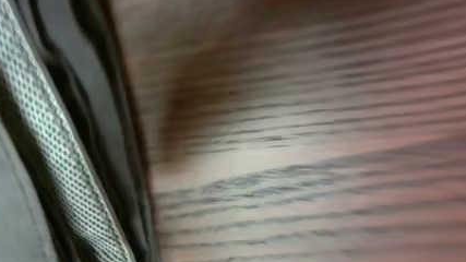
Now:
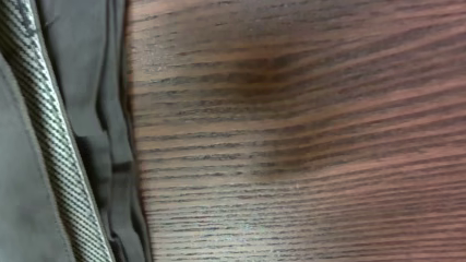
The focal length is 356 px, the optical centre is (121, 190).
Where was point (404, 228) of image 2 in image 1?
out of view
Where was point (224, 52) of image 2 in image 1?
out of view
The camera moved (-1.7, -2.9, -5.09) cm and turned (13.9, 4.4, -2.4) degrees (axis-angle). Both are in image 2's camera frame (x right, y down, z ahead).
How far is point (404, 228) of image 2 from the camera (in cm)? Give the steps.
In image 1: out of view, so can't triangulate
Depth by eye ~ 12.2 cm
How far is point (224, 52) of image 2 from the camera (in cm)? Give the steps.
In image 1: out of view, so can't triangulate
Depth by eye ~ 11.2 cm
